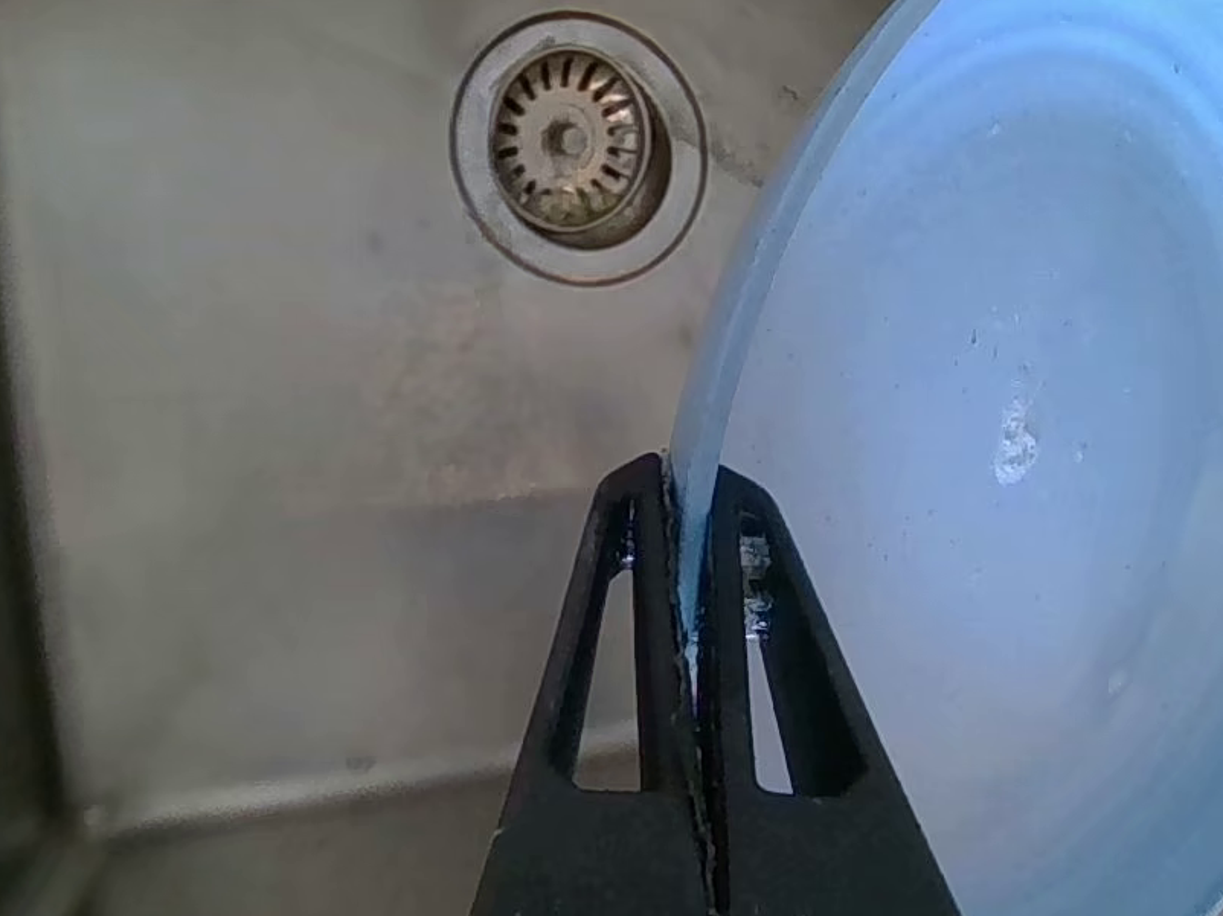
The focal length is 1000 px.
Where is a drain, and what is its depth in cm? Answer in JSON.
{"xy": [575, 122], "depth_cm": 46.5}
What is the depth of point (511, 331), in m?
0.455
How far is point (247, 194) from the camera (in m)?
0.417
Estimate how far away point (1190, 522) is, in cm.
21.1
